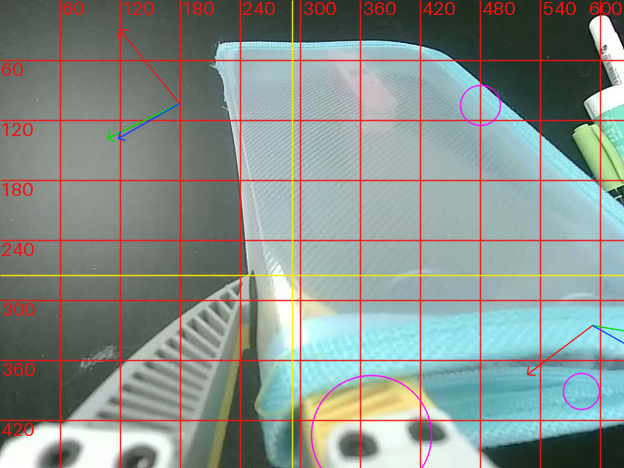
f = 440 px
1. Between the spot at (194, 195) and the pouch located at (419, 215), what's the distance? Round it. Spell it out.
Twelve centimetres
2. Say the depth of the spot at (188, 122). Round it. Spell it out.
Twenty-five centimetres
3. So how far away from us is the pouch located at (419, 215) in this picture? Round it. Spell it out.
Twenty centimetres
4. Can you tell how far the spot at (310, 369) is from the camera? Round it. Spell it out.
Nine centimetres
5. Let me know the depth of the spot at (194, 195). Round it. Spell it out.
Twenty-three centimetres
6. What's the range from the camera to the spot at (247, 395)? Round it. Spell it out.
Twenty-one centimetres
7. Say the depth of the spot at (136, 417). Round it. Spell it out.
Eight centimetres
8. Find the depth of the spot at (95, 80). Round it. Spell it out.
Twenty-five centimetres
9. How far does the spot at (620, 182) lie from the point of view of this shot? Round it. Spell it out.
Twenty-six centimetres
